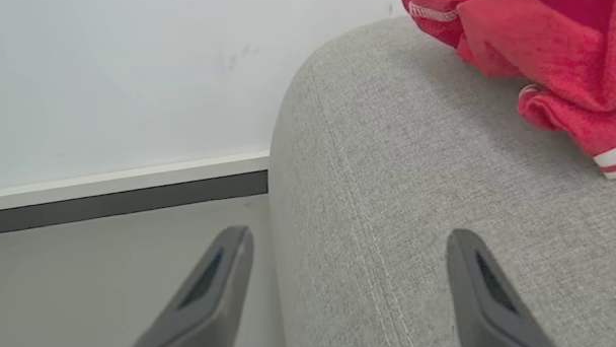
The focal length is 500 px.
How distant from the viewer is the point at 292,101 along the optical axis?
13.69 inches

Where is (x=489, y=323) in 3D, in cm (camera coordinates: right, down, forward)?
(2.9, 2.4, 7.7)

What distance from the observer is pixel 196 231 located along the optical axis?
26.98 inches

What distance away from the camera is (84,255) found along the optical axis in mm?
664

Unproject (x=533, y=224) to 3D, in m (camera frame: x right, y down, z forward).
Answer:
(0.084, 0.019, 0.178)

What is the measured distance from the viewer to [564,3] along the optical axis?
18.3 cm

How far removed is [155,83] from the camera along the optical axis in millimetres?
611

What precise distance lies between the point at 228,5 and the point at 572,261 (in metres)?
0.491

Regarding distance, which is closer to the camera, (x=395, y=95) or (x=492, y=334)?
(x=492, y=334)

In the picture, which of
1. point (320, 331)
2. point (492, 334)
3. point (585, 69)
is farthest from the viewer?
point (320, 331)

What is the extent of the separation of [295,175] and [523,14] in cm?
15.4

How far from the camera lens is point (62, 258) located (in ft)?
2.168

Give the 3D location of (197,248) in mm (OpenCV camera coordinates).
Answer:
(-147, 99, 661)

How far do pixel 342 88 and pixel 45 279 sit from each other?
0.516 m

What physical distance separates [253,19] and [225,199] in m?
0.265

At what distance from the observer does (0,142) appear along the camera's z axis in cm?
62.5

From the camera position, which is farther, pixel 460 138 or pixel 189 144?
pixel 189 144

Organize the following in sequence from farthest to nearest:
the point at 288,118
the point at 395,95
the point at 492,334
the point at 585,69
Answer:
the point at 288,118
the point at 395,95
the point at 585,69
the point at 492,334

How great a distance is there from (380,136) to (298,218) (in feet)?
0.212

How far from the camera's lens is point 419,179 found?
218 mm

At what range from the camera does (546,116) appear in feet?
0.622

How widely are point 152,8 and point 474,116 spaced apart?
43.4 centimetres
